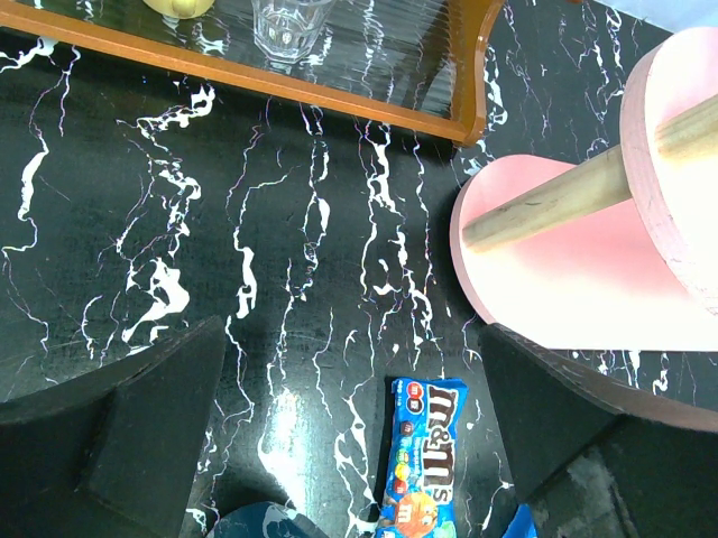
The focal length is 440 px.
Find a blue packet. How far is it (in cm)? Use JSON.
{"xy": [417, 510], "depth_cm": 30.2}
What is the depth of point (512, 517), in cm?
35.4
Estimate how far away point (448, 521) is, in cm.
30.8
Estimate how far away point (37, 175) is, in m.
0.281
